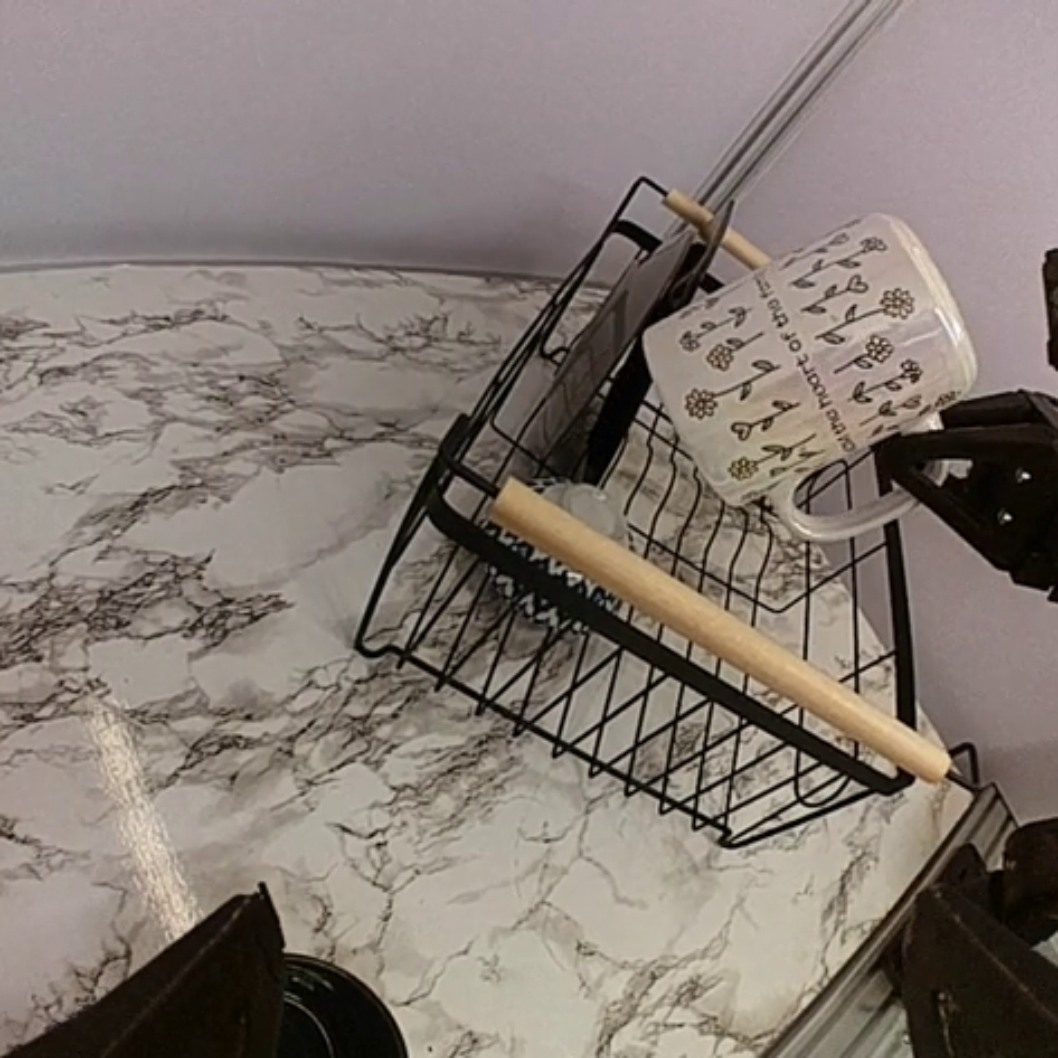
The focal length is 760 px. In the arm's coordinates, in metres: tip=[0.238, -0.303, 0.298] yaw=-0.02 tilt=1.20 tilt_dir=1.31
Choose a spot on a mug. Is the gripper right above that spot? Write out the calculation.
Mug: pixel (830, 352)
Where the gripper would land: (267, 1018)
Offset right in the image ≈ 0.102 m
Offset up in the image ≈ 0.204 m
Image right, in the arm's axes = (cos(yaw), sin(yaw)) = (cos(-0.02), sin(-0.02)) = (1.000, -0.020)
Image up, in the arm's axes = (-sin(yaw), cos(yaw)) = (0.020, 1.000)
Move = offset right · image right + offset up · image up = 0.102 · (1.000, -0.020) + 0.204 · (0.020, 1.000) = (0.106, 0.202) m
Target = tip + move = (0.238, -0.303) + (0.106, 0.202) = (0.344, -0.101) m
Distance to move = √(0.106² + 0.202²) = 0.228 m
Lined up (within 0.02 m)? 0.228 ≥ 0.02, so no
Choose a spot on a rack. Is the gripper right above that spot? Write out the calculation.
Rack: pixel (587, 703)
Where the gripper would land: (267, 1018)
Offset right in the image ≈ 0.175 m
Offset up in the image ≈ 0.226 m
Image right, in the arm's axes = (cos(yaw), sin(yaw)) = (cos(-0.02), sin(-0.02)) = (1.000, -0.020)
Image up, in the arm's axes = (-sin(yaw), cos(yaw)) = (0.020, 1.000)
Move = offset right · image right + offset up · image up = 0.175 · (1.000, -0.020) + 0.226 · (0.020, 1.000) = (0.180, 0.223) m
Target = tip + move = (0.238, -0.303) + (0.180, 0.223) = (0.418, -0.080) m
Distance to move = √(0.180² + 0.223²) = 0.287 m
Lined up (within 0.02 m)? 0.287 ≥ 0.02, so no
